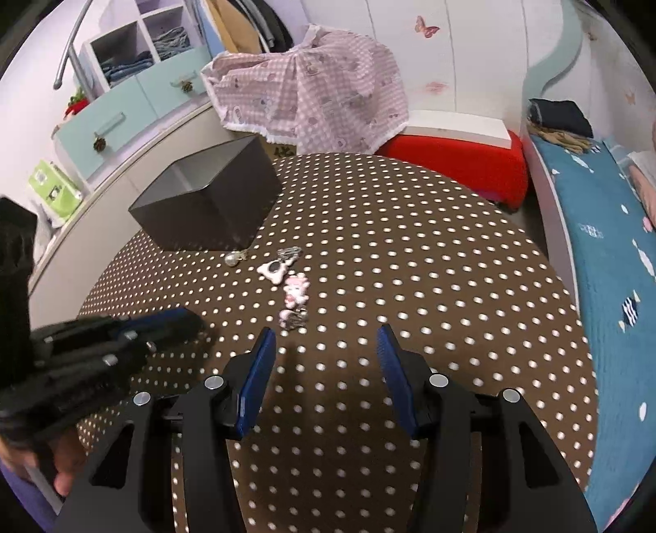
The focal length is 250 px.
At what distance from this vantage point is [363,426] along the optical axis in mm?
108

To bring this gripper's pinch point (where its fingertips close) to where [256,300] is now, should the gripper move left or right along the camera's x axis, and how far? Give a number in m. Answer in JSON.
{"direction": "left", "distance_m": 0.049}

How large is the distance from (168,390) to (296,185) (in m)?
0.227

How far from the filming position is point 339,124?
761 mm

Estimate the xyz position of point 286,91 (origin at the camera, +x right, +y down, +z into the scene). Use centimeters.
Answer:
(-11.4, -56.2, 63.0)

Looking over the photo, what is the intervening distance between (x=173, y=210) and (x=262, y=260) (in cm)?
9.4

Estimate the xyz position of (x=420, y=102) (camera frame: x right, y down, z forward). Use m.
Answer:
(0.533, -0.940, 1.086)

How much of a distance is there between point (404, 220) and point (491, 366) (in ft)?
0.401

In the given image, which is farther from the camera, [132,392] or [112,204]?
[112,204]

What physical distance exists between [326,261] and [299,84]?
0.704 m

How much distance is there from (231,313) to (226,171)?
0.353 feet

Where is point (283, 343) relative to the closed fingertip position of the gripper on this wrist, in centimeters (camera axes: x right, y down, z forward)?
(-2.5, 0.6, 2.0)

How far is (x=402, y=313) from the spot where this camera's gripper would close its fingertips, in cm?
4.8

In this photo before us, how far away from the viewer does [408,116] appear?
3.453 feet

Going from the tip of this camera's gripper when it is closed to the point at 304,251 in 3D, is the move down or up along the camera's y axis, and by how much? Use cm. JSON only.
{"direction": "up", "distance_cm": 5.3}

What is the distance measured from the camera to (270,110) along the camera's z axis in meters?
0.706

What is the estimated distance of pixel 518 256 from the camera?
137 millimetres

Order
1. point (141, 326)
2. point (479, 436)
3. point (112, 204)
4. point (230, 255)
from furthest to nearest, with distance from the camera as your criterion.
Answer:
point (112, 204)
point (230, 255)
point (141, 326)
point (479, 436)

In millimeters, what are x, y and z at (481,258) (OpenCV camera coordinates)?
(106, -10, 146)

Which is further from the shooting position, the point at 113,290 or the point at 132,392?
the point at 113,290

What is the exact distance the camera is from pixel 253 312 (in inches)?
6.63

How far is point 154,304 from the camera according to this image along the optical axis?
0.206 metres

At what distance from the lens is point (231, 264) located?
0.200m

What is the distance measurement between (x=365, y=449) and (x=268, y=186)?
0.743 feet

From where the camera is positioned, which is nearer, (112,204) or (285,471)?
(285,471)

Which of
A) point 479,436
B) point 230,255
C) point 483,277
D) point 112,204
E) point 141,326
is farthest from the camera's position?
point 112,204

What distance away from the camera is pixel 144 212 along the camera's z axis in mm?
203
